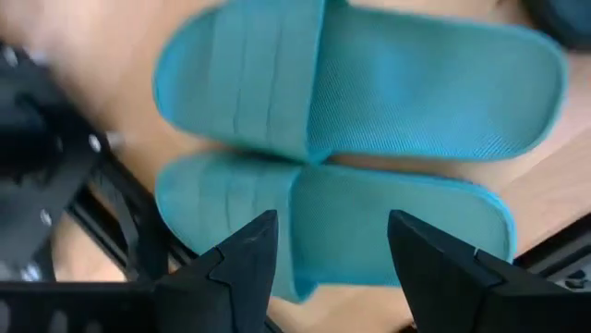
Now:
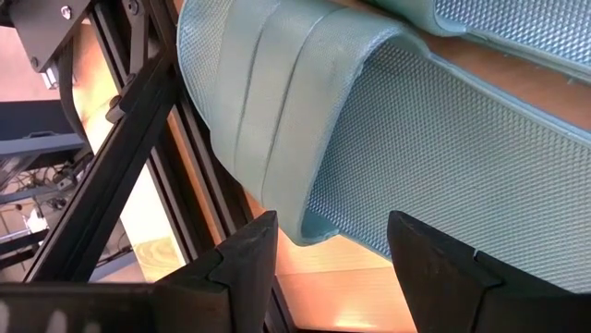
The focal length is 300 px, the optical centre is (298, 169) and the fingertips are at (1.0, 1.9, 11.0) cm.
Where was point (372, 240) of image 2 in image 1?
[346, 279]
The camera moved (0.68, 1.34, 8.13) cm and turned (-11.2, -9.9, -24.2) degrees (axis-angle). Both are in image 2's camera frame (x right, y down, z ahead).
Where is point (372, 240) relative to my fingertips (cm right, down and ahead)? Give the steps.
In image 1: (346, 279)
Lens distortion: small, but the parallax is too slight for a reliable depth
Depth by eye ≈ 15.4 cm
Right of the camera = (x − centre x) × depth ÷ focal length = (372 − 298) × 15.4 ÷ 300 = 3.8 cm
Down from the camera = (y − centre y) × depth ÷ focal length = (240 − 169) × 15.4 ÷ 300 = 3.6 cm
Offset = (right, down, depth) − fingertips = (3.8, 3.6, 15.4) − (1.0, 1.9, 11.0) = (2.8, 1.7, 4.4) cm
Between the fingers? no
